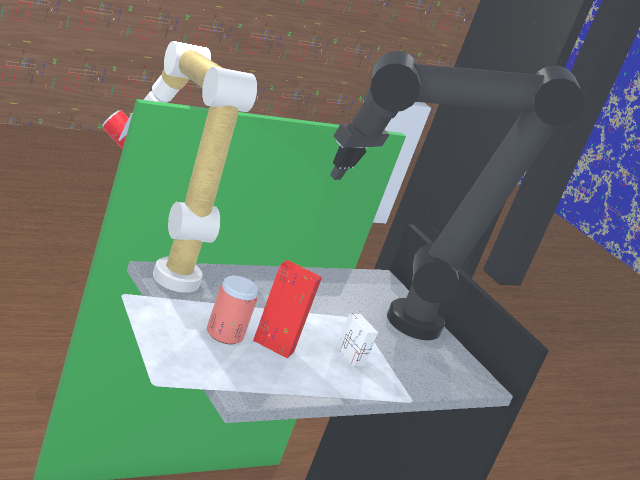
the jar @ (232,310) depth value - 7.1 ft
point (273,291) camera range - 7.2 ft
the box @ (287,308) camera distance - 7.2 ft
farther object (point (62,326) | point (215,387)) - point (62,326)
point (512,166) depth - 7.7 ft
